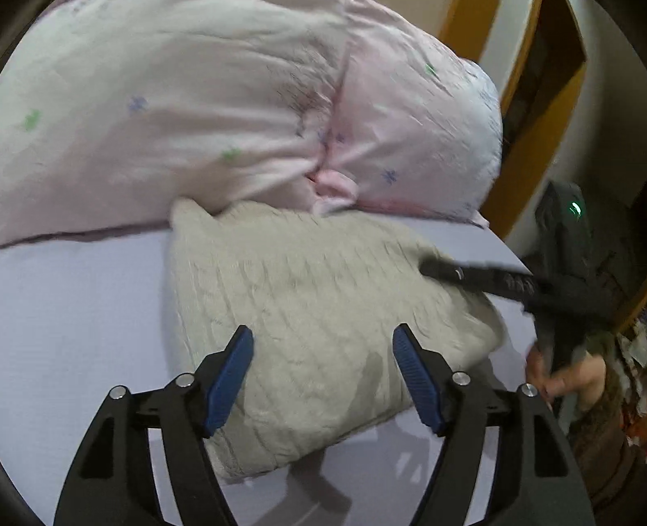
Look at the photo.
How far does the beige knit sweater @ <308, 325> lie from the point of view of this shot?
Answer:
Around 14.0 centimetres
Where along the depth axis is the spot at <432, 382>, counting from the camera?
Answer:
Around 7.3 centimetres
